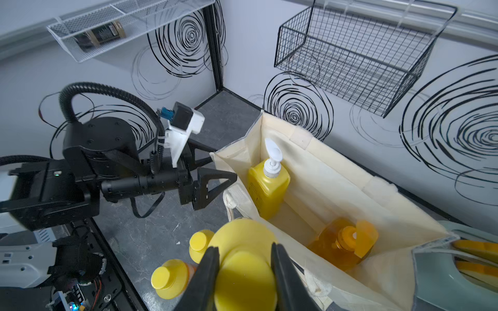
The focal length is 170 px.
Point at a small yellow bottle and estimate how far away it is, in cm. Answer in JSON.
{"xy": [268, 179], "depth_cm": 36.1}
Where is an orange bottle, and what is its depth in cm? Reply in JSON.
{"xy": [345, 242], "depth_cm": 30.0}
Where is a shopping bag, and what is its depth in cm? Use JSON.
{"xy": [332, 190], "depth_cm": 35.0}
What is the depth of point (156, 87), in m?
0.69
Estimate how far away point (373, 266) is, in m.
0.29
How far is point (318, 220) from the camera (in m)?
0.47
